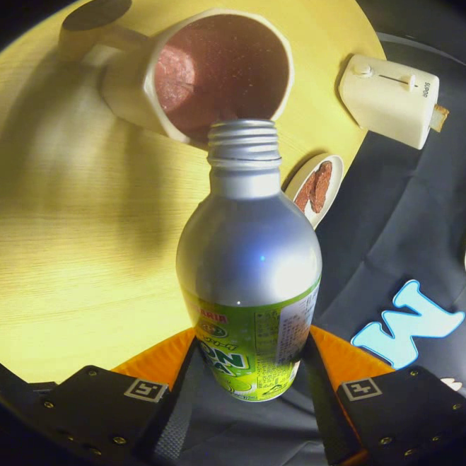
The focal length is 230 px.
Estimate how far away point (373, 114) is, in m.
0.330
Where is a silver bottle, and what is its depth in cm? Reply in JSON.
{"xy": [249, 249], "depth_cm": 7.6}
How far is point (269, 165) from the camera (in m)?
0.079
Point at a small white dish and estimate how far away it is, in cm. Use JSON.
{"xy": [334, 159], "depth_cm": 43.6}
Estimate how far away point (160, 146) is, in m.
0.200
